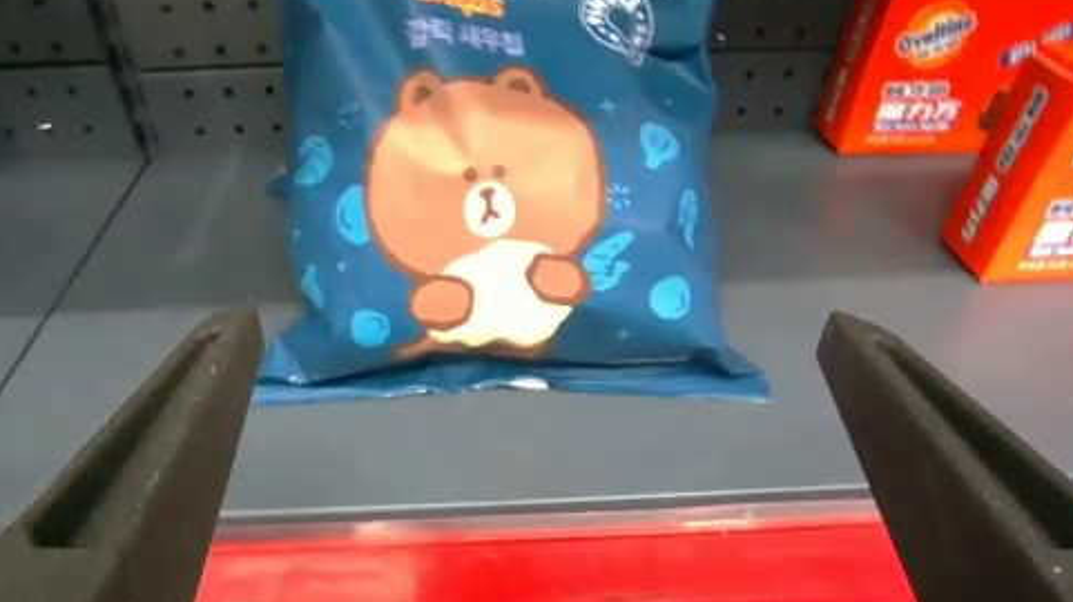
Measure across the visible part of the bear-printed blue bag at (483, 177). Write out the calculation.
Physical span ≈ 15.5 cm
Edges: (291, 177), (703, 177)
Apparent span = 703 - 291 = 412 px
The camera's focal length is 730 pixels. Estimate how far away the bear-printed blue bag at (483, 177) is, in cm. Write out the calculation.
Depth = focal length * physical span / apparent span = 730 * 15.5 / 412 = 27.5 cm
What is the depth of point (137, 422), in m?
0.091
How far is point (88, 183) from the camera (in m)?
0.422
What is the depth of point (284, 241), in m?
0.376
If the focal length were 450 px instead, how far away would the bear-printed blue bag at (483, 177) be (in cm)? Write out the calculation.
Depth = focal length * physical span / apparent span = 450 * 15.5 / 412 = 16.9 cm
